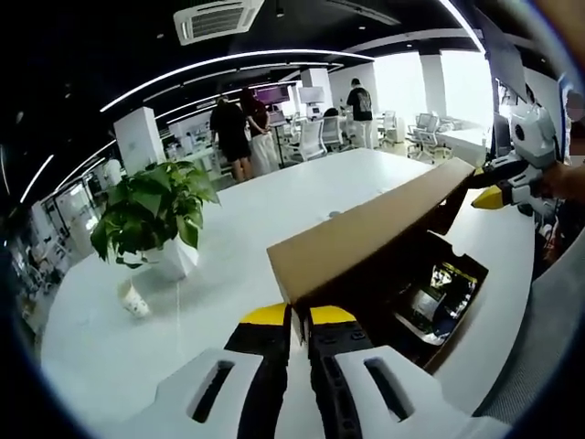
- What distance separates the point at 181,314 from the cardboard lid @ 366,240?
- ~43.1 cm.
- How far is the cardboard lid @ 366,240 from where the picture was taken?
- ~11.5 cm.
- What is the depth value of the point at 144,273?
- ~46.4 cm.
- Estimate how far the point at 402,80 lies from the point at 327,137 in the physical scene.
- ~331.7 cm.
